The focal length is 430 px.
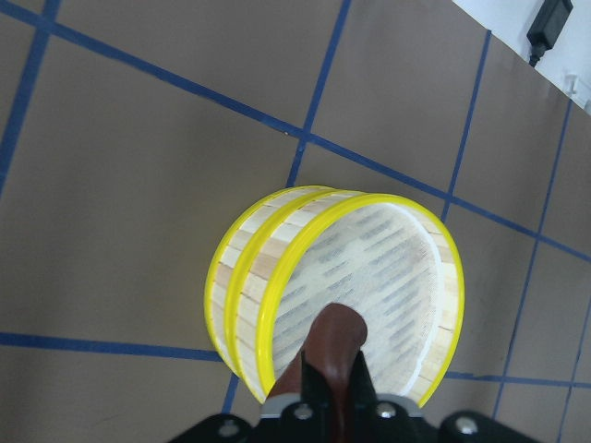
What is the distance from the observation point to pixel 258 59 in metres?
0.412

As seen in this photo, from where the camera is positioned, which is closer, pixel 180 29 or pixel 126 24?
pixel 126 24

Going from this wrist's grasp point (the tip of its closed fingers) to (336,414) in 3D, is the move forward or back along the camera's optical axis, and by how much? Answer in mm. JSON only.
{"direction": "back", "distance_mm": 33}

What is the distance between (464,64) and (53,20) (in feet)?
1.559

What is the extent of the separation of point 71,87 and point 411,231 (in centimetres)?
32.4

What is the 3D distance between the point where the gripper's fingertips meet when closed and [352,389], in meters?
0.032

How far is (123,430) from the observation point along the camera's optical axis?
382mm

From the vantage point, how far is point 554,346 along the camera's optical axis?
0.763 meters

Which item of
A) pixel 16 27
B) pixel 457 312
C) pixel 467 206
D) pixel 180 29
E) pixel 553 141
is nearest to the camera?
pixel 16 27

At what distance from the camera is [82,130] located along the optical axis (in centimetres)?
34.0

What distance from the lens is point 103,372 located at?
1.208 ft

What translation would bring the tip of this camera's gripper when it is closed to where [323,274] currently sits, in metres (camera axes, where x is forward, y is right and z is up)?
(0.214, 0.009, 0.011)

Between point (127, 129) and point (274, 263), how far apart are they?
0.169 m

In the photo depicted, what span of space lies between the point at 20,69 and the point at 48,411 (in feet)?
0.888

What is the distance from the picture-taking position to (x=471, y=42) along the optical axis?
0.566 metres

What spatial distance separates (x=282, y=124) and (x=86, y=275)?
0.748 ft

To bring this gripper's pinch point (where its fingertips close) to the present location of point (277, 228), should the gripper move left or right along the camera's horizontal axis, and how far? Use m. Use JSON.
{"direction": "left", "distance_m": 0.030}

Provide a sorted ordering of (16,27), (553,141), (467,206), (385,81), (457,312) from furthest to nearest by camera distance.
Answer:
1. (553,141)
2. (467,206)
3. (385,81)
4. (457,312)
5. (16,27)

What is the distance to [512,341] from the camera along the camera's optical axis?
0.692 m

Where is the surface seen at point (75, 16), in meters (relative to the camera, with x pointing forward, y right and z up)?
(0.330, -0.174, 0.159)

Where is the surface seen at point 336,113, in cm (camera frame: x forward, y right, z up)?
(46.6, 4.0, 11.8)

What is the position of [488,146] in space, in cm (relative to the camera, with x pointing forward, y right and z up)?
(60.7, 26.9, 10.6)

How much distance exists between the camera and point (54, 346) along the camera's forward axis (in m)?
0.346

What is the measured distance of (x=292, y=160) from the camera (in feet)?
1.454

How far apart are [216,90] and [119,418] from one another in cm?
30.8

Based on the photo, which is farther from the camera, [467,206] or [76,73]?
[467,206]
